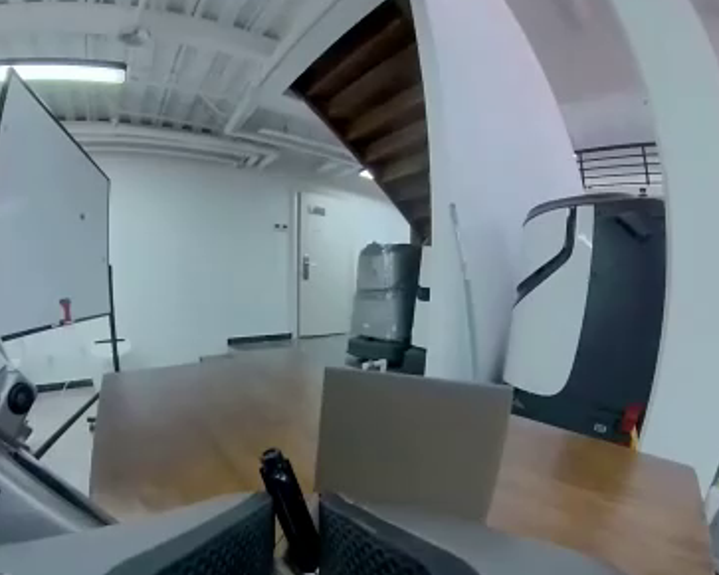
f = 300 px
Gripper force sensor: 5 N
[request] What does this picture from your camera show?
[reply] It shows a wooden table with an upright greyish panel and a dark, slender object near the gripper, in a white room with a whiteboard, a door and a staircase overhead.
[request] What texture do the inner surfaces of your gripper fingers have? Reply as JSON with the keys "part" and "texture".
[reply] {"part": "gripper fingers", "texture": "dark, with a fine textured pattern"}
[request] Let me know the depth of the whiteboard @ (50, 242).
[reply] 2.7 feet.
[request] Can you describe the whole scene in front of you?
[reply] I'm looking across a brown wooden table with a plain greyish-beige panel standing on it, and a dark, slender object is at my gripper's fingers. Behind the table is a white-walled room with a whiteboard on the left, a closed door at the back and the underside of a wooden staircase above. To the right of the door are some dark, plastic-wrapped items, and a large grey and white machine stands further right.
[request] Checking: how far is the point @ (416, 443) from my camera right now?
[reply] 0.4 feet.
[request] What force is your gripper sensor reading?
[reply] My gripper force sensor reads 5 N.
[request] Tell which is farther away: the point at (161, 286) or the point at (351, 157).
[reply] The point at (351, 157).
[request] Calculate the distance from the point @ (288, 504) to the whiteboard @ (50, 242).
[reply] 4.6 feet.
